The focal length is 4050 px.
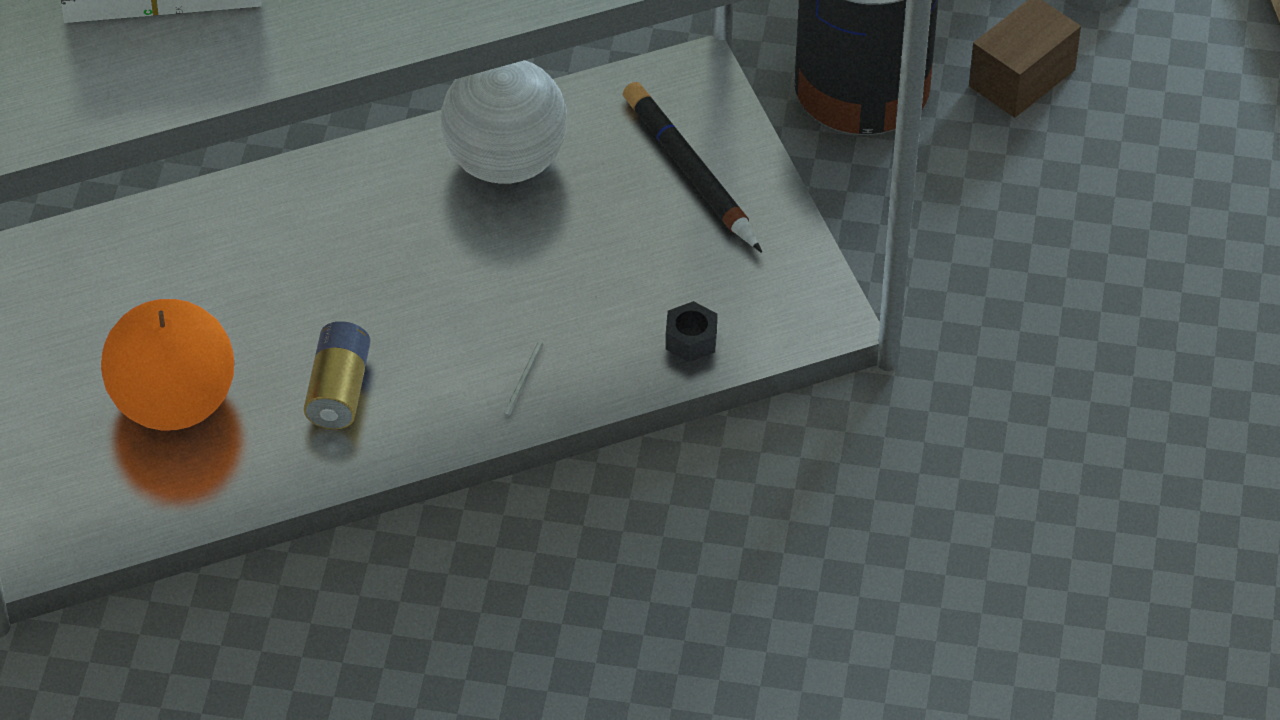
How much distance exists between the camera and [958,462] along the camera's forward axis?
2.05 meters

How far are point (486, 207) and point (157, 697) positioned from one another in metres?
0.34

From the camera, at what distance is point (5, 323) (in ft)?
6.82

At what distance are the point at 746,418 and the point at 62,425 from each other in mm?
346

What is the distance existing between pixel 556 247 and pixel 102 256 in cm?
23.7

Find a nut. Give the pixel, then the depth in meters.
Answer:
(691,320), 2.077 meters

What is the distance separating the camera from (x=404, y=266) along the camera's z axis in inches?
82.90

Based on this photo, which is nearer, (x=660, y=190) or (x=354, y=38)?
(x=354, y=38)

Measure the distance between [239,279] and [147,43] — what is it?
32.2 cm

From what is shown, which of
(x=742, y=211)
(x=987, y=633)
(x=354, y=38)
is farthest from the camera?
(x=742, y=211)

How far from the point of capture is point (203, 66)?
1.78m

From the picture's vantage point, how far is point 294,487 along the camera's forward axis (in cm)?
201.4

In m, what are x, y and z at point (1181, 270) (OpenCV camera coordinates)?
(0.285, -0.047, 2.131)

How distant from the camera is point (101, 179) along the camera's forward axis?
7.106 ft

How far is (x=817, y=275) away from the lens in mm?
2104

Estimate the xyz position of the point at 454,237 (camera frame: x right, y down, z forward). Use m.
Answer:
(-0.097, -0.064, 2.118)

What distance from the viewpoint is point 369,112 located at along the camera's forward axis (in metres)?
2.20
